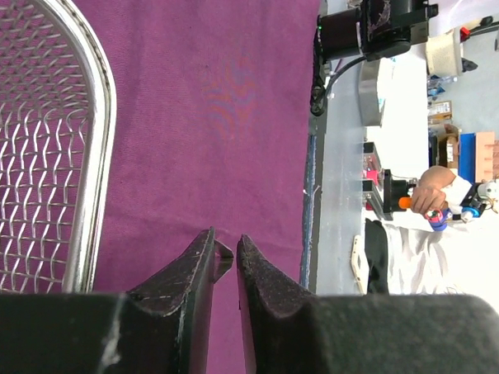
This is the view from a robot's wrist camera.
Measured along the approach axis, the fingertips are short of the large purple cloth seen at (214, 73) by 0.148 meters.
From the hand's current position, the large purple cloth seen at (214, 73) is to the left.
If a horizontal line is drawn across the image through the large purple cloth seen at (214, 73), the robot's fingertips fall below it.
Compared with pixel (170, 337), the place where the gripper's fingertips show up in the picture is higher.
